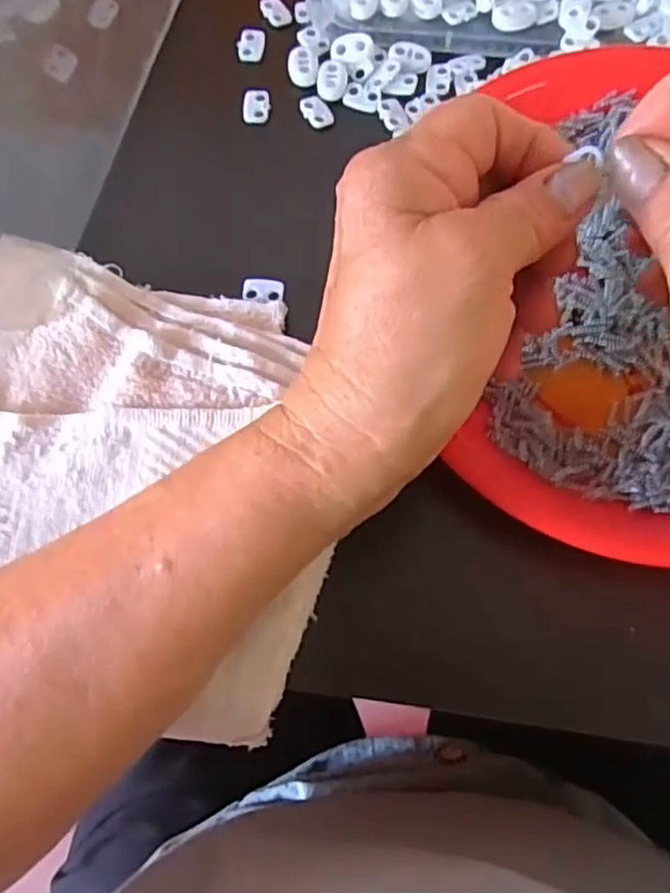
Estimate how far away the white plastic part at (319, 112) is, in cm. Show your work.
Endpoints: (308, 96), (324, 129)
Real span ≈ 1.8 cm
Apparent span = √((324 − 308)² + (129 − 96)²) = 37 px
Focal length ≈ 680 px
Depth = focal length × real span ÷ apparent span = 680 × 1.8 ÷ 37 = 33.1 cm
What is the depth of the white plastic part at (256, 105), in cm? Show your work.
Endpoints: (256, 89), (256, 125)
Real span ≈ 1.8 cm
Apparent span = 125 − 89 = 36 px
Depth = focal length × real span ÷ apparent span = 680 × 1.8 ÷ 36 = 34.0 cm
